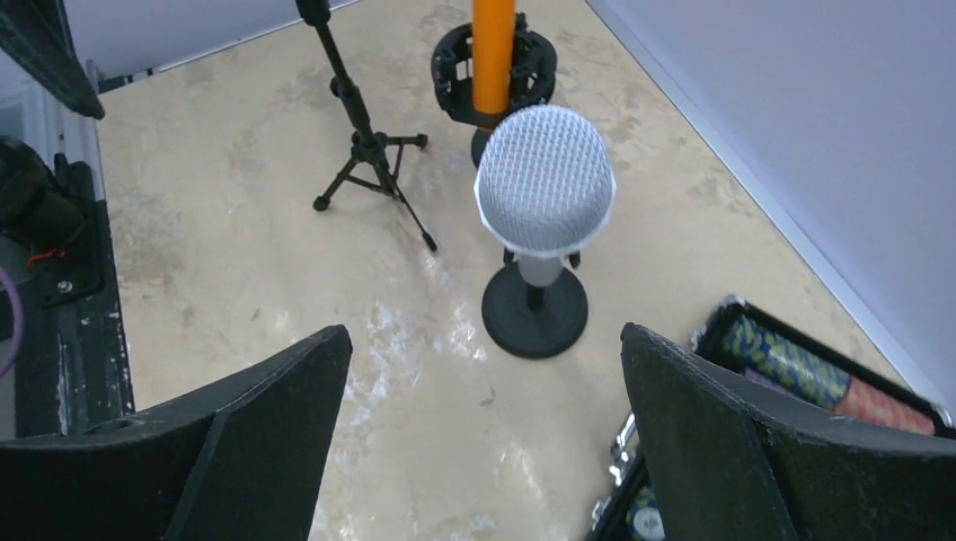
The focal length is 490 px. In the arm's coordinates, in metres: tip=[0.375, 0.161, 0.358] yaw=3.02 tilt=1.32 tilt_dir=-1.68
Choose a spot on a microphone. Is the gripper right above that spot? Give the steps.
Microphone: at (546, 186)
Going straight down, the gripper lands at: (502, 487)
Offset right in the image: about 0.021 m
Offset up in the image: about 0.048 m
Image right, in the arm's axes = (cos(yaw), sin(yaw)) = (cos(3.02), sin(3.02)) = (-0.993, 0.121)
Image up, in the arm's axes = (-sin(yaw), cos(yaw)) = (-0.121, -0.993)
Move = offset right * image right + offset up * image up = 0.021 * (-0.993, 0.121) + 0.048 * (-0.121, -0.993) = (-0.027, -0.045) m
Goal = tip + move = (0.375, 0.161) + (-0.027, -0.045) = (0.348, 0.116) m
Distance to move = sqrt((-0.027)^2 + (-0.045)^2) = 0.052 m
Lined up (within 0.02 m)? 0.052 >= 0.02, so no
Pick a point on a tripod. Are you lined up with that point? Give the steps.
Tripod: at (370, 141)
Going straight down, the gripper lands at: (502, 487)
Offset right in the image: about -0.125 m
Offset up in the image: about 0.307 m
Image right, in the arm's axes = (cos(yaw), sin(yaw)) = (cos(3.02), sin(3.02)) = (-0.993, 0.121)
Image up, in the arm's axes = (-sin(yaw), cos(yaw)) = (-0.121, -0.993)
Move = offset right * image right + offset up * image up = -0.125 * (-0.993, 0.121) + 0.307 * (-0.121, -0.993) = (0.087, -0.320) m
Goal = tip + move = (0.375, 0.161) + (0.087, -0.320) = (0.462, -0.159) m
Distance to move = sqrt(0.087^2 + (-0.320)^2) = 0.332 m
Lined up (within 0.02 m)? 0.332 >= 0.02, so no
